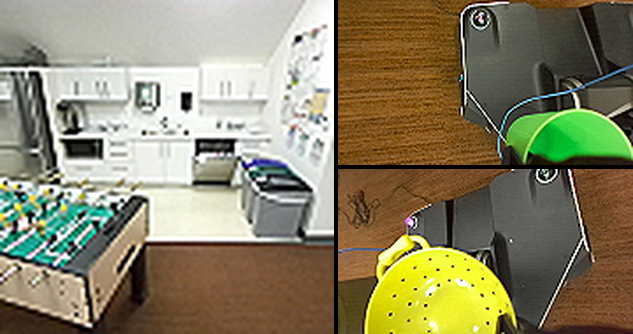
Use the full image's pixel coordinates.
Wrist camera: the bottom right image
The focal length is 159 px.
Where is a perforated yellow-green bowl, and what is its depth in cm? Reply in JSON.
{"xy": [439, 294], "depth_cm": 15.7}
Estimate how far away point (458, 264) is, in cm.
15.0
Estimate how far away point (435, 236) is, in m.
0.623
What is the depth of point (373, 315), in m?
0.139
